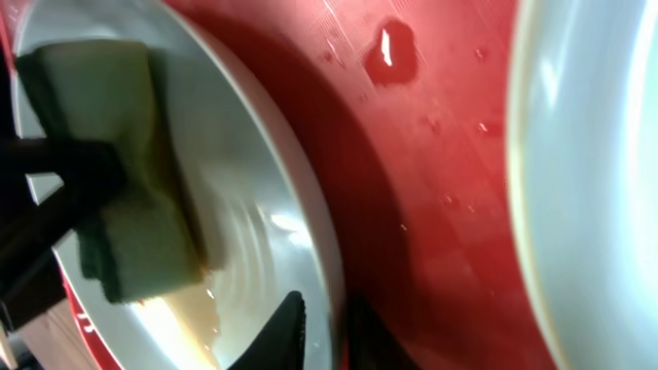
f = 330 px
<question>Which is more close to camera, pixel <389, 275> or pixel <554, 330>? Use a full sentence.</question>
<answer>Measured from the camera, the closer of pixel <389, 275> and pixel <554, 330> is pixel <554, 330>.</answer>
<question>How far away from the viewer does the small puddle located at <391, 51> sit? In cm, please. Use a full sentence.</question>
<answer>The small puddle located at <391, 51> lies at roughly 7.2 centimetres from the camera.</answer>
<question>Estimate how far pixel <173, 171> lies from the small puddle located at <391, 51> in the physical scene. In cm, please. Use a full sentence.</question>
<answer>A straight line from the small puddle located at <391, 51> to pixel <173, 171> would be 8.5 centimetres long.</answer>
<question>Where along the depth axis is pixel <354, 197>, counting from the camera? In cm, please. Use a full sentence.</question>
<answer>Seen from the camera, pixel <354, 197> lies at a depth of 8.7 centimetres.</answer>
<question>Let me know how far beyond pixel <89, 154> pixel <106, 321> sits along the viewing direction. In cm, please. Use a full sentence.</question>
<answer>Along the optical axis, pixel <106, 321> lies beyond pixel <89, 154> by 7.3 centimetres.</answer>
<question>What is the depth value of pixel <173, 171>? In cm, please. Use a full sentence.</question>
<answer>The range from the camera to pixel <173, 171> is 11.7 centimetres.</answer>
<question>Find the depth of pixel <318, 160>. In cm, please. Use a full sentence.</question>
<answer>From where the picture was taken, pixel <318, 160> is about 9.0 centimetres away.</answer>
